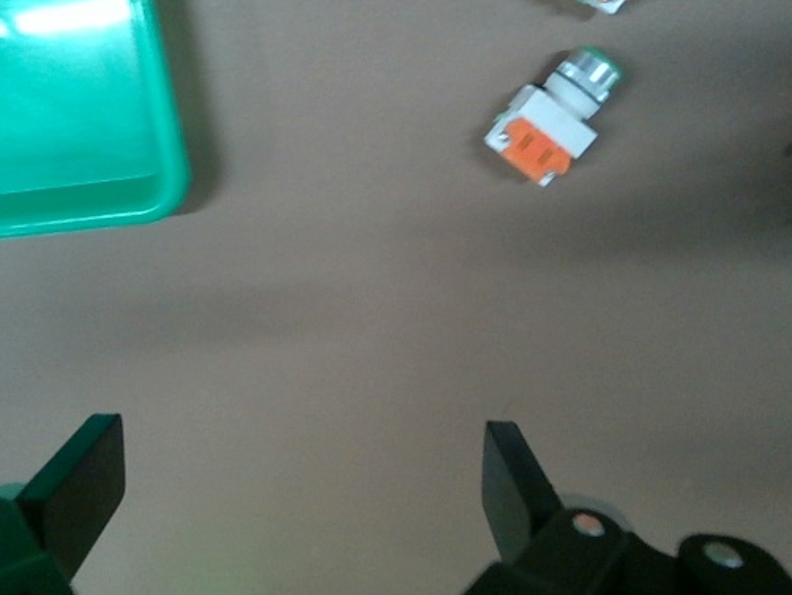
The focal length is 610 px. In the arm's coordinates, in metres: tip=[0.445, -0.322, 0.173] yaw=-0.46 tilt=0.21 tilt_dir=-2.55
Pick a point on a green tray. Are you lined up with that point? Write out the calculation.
Green tray: at (2, 90)
Spot straight below the gripper: (358, 247)
Error right in the picture ≈ -0.195 m
Error up in the picture ≈ 0.091 m
Picture right, in the arm's axes = (cos(yaw), sin(yaw)) = (cos(-0.46), sin(-0.46)) = (0.896, -0.444)
Picture up, in the arm's axes = (-sin(yaw), cos(yaw)) = (0.444, 0.896)
Move = error right × picture right + error up × picture up = -0.195 × (0.896, -0.444) + 0.091 × (0.444, 0.896) = (-0.134, 0.168) m
New position = tip + move = (0.445, -0.322) + (-0.134, 0.168) = (0.311, -0.154) m
Length of the move = √((-0.134)² + 0.168²) = 0.215 m
Lined up (within 0.02 m)? 0.215 ≥ 0.02, so no
